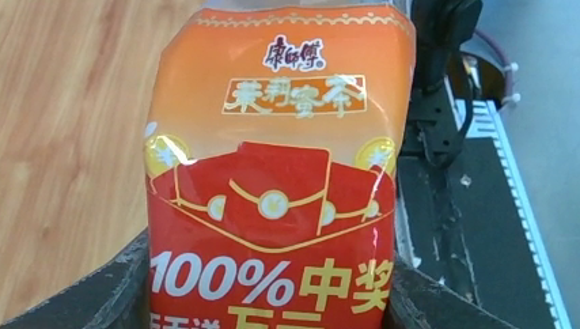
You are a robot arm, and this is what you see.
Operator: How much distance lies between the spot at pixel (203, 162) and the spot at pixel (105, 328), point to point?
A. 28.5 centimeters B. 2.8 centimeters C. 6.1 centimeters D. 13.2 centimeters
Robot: B.
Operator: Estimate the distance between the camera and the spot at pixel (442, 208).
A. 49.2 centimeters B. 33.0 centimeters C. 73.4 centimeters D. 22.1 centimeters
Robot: A.
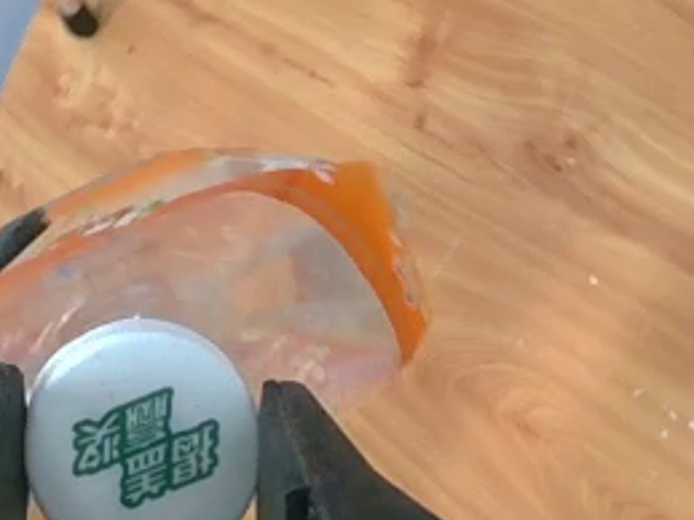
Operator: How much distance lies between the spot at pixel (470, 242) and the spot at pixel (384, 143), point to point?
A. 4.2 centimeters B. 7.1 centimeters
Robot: B.
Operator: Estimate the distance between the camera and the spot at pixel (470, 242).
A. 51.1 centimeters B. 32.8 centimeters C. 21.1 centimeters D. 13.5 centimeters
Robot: A.
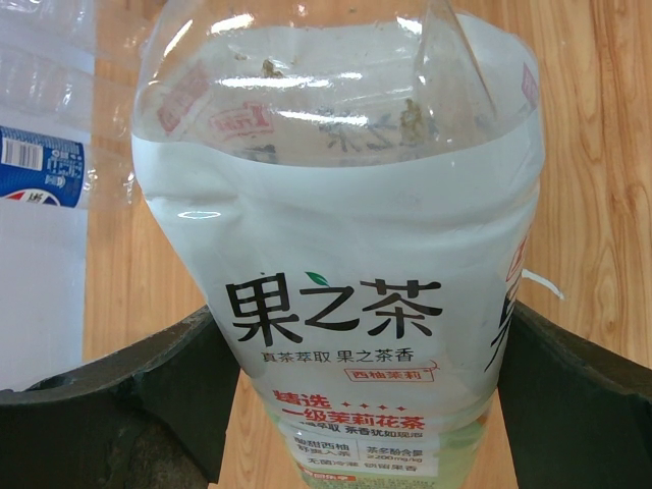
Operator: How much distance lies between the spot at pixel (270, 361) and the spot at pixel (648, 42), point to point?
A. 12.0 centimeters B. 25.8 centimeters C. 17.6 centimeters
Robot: B.
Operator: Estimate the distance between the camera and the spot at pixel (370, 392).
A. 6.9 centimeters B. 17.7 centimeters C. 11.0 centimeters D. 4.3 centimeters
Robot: C.
